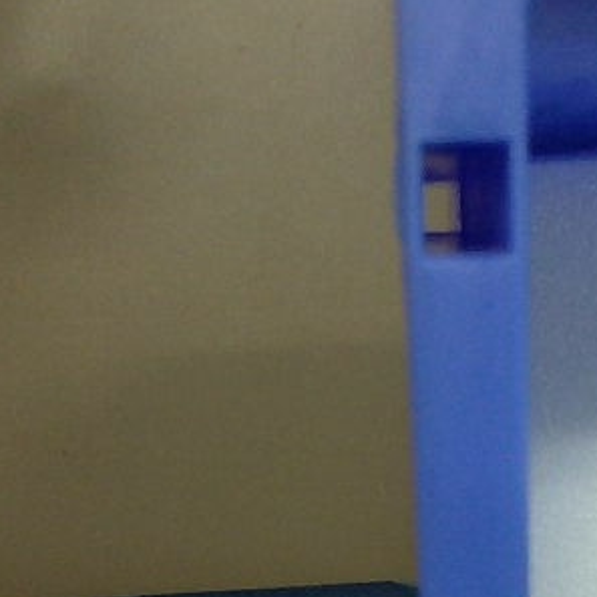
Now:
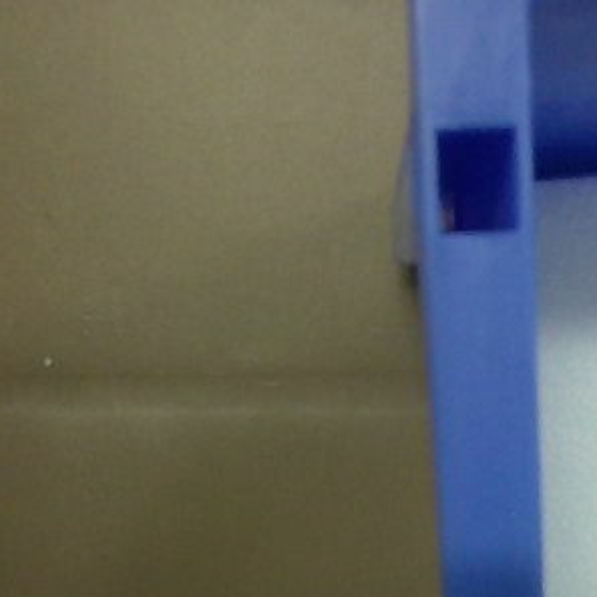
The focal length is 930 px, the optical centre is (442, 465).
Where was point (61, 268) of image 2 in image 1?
out of view
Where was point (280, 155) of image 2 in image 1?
out of view
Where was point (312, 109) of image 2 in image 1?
out of view
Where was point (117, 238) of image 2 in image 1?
out of view
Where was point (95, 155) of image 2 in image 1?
out of view
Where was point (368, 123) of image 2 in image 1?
out of view
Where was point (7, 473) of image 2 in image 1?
out of view
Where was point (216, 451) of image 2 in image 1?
out of view
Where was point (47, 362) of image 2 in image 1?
out of view
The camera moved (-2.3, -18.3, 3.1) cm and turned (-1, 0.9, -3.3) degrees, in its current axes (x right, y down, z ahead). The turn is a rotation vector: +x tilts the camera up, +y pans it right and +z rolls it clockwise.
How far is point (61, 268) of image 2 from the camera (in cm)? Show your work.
In image 1: out of view, so can't triangulate
Depth: about 24.0 cm
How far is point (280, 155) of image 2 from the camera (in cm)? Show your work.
In image 1: out of view, so can't triangulate
Depth: about 23.6 cm
